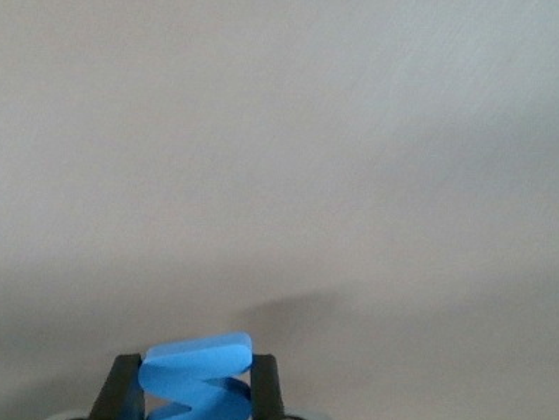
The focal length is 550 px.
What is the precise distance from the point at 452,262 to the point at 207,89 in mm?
112

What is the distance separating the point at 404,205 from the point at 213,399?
0.102 metres

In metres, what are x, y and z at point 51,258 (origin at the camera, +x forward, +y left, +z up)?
(0.204, 0.088, -0.019)

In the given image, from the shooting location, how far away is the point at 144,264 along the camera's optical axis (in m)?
0.205

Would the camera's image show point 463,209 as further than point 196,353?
Yes

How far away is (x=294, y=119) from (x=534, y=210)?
0.311 ft

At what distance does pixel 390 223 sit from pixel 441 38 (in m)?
0.072

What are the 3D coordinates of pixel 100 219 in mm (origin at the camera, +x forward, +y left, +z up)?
(204, 69, -4)

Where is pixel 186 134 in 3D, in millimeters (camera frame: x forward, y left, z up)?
(204, 36, 29)

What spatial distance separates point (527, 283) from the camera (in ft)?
0.691

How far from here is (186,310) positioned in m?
0.206

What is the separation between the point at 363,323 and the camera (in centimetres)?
20.9

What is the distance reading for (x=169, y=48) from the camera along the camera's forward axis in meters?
0.203

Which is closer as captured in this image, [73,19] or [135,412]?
[135,412]

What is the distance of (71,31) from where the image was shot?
201 mm

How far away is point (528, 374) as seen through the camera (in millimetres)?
212

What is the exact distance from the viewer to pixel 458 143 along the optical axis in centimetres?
20.8

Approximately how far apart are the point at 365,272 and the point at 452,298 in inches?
1.32

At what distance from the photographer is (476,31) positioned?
0.207m

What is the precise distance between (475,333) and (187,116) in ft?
0.441
